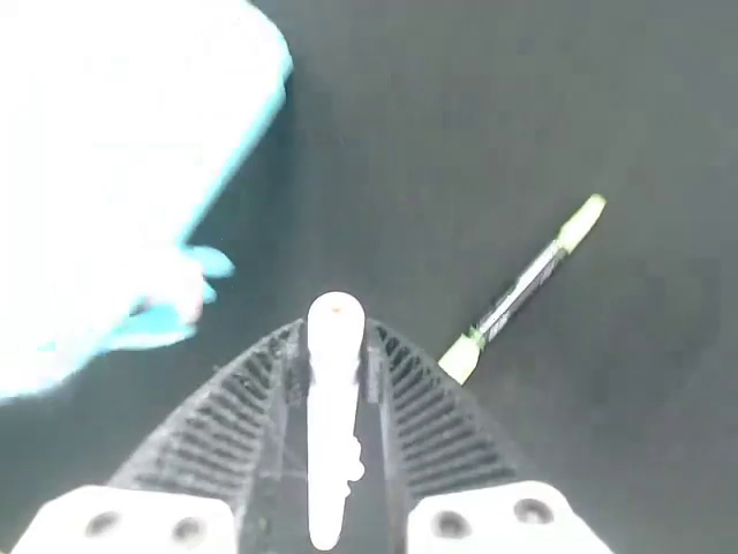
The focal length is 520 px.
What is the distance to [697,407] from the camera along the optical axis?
0.291 meters

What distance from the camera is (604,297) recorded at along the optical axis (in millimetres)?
284

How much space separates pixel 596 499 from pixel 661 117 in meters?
0.210

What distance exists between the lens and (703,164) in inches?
11.29

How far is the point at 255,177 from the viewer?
0.264 m

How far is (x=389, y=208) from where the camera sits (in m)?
0.271

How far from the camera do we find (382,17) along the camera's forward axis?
267 millimetres

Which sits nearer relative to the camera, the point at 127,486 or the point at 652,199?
the point at 127,486

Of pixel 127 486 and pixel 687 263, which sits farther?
pixel 687 263

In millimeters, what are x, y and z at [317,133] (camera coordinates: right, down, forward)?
(-23, -70, 266)

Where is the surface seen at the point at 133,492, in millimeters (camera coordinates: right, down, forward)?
(-34, 33, 79)

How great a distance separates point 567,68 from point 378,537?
265mm

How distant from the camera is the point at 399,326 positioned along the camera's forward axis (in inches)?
10.78

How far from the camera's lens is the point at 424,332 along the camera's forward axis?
275 mm

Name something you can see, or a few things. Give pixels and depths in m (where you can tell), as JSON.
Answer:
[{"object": "white pen", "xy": [332, 427]}, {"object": "black pen", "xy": [524, 289], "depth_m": 0.278}]
